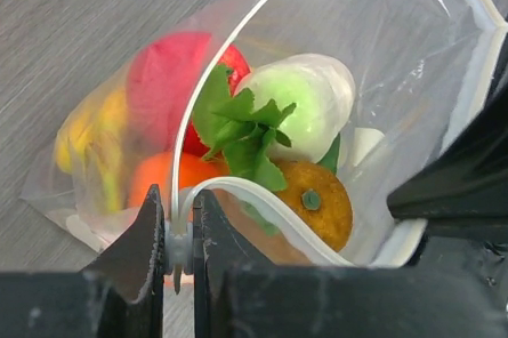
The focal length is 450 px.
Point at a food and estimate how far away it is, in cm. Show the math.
Location: (315, 194)
Edges: (280, 161), (351, 229)
Apparent size = sqrt((351 - 280)**2 + (229 - 161)**2) = 98 px
Real size ~ 3.9 cm
Distance from the camera = focal length * real size / apparent size = 450 * 3.9 / 98 = 17.9 cm
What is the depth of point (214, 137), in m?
0.182
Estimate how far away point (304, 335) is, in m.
0.031
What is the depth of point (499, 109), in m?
0.165
